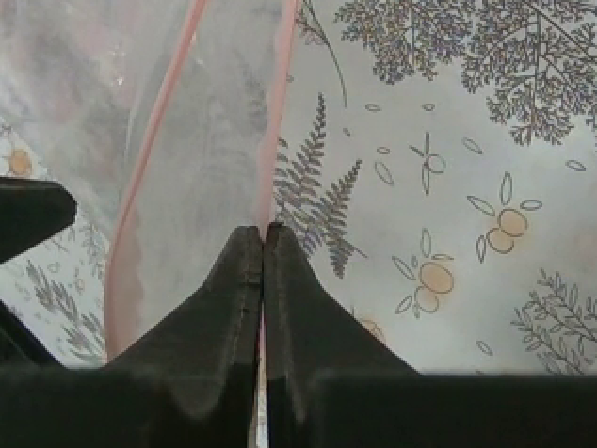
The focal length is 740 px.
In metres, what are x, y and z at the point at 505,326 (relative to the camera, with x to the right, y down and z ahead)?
(0.069, 0.034, 0.255)

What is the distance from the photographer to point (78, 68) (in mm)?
339

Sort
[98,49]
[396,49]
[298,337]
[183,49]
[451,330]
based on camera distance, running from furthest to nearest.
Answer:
[98,49], [183,49], [451,330], [396,49], [298,337]

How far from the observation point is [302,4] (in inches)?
10.38

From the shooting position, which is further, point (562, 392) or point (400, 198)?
point (400, 198)

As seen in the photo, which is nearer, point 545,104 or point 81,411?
point 81,411

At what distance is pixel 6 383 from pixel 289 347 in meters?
0.06

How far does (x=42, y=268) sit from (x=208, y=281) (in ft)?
1.09

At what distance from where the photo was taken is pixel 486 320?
0.849ft

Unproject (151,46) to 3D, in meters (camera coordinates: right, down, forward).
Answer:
(-0.064, -0.078, 0.317)

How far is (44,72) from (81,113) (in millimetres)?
29

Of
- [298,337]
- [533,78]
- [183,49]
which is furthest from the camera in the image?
[183,49]

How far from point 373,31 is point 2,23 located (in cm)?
20.3

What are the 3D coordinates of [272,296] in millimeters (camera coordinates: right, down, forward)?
(-4, 10, 105)

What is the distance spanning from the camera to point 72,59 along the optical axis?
34.0 centimetres

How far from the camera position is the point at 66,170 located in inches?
14.25

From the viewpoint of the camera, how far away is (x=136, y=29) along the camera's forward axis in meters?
0.32

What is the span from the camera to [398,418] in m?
0.03

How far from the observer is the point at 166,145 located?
0.33 m

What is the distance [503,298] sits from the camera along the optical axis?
0.828 feet

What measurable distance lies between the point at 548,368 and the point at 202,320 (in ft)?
0.60

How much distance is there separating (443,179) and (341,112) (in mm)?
45

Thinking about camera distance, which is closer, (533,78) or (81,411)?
(81,411)
